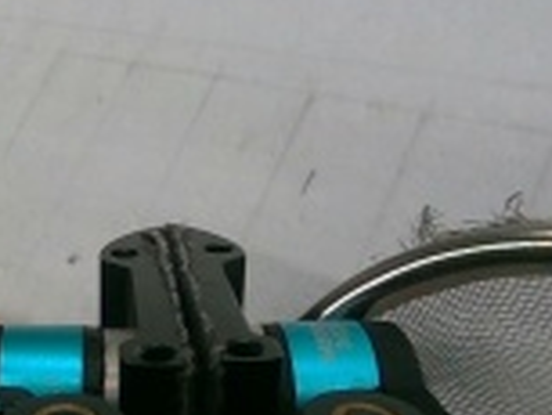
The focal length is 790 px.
Is the spot at pixel (423, 171) nearer to the point the photo was taken from than the spot at pixel (304, 395)?
No.
What's the z-distance of the spot at pixel (174, 52) from the camera? Tell me briefly.
Looks like 157 mm.
which is nearer, the spot at pixel (232, 301) or the spot at pixel (524, 341)
Tell me briefly.
The closer one is the spot at pixel (232, 301).
Please determine how far apart the spot at pixel (391, 405) and the spot at pixel (524, 341) are. Tell me briefly.
Around 45 mm, point to point.
